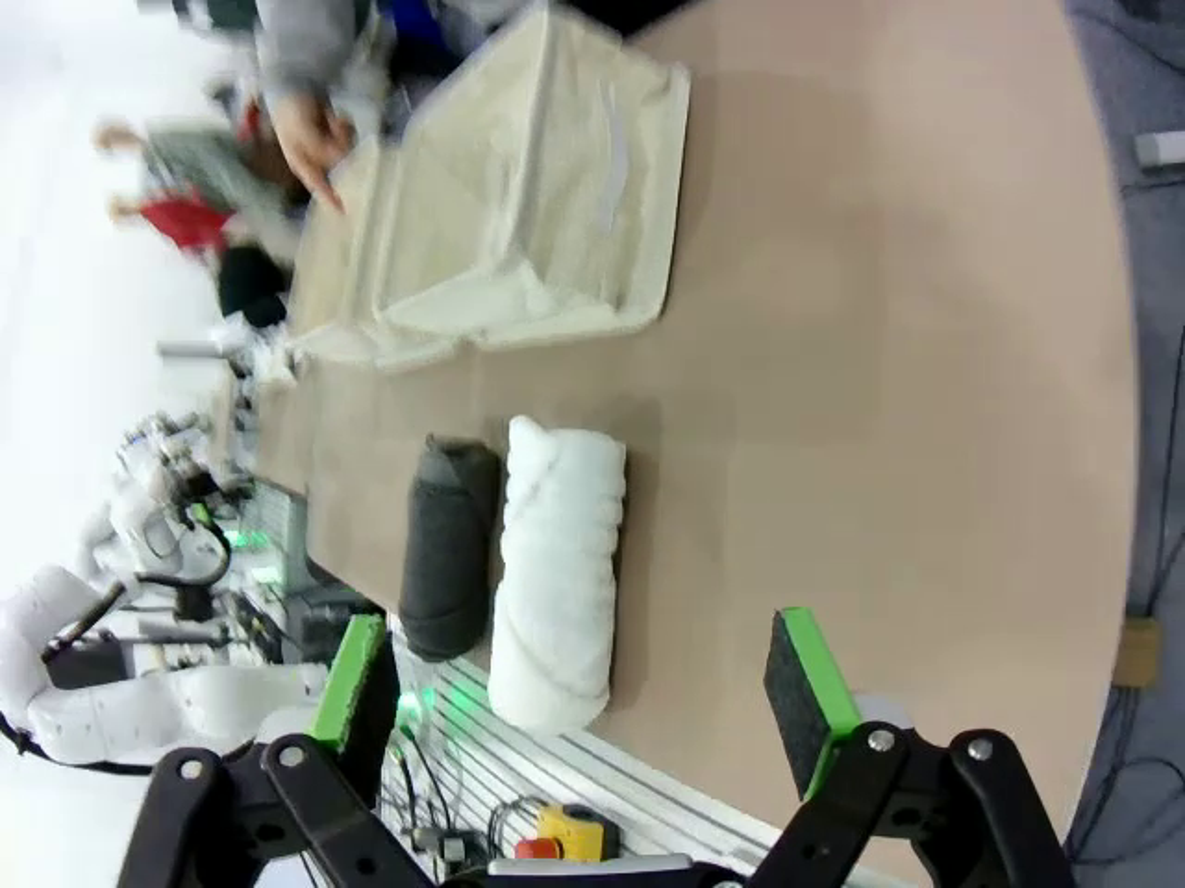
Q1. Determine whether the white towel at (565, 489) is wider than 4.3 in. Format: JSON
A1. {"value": false}

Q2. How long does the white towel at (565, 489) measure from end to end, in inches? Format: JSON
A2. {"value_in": 8.2}

